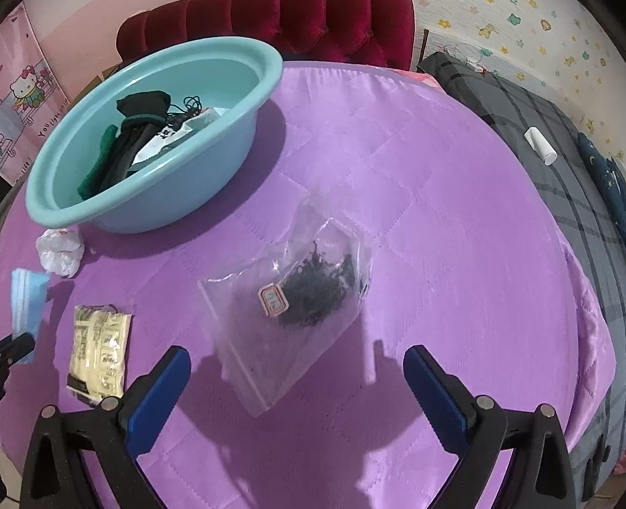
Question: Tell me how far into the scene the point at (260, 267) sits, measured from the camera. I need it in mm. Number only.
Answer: 188

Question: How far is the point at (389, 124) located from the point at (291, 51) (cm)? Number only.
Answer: 80.0

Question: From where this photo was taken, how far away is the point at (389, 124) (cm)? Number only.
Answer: 26.1

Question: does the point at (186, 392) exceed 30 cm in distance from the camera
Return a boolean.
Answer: false

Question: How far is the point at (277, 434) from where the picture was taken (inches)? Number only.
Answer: 5.5

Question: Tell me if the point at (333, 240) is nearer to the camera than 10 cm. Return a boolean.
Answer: false

